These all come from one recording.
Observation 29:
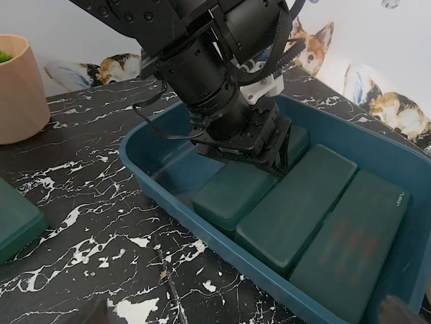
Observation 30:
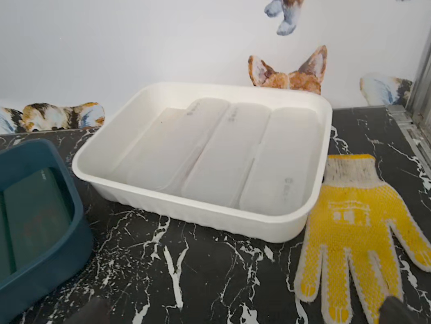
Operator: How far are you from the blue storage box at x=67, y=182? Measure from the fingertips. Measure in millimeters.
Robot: 359 mm
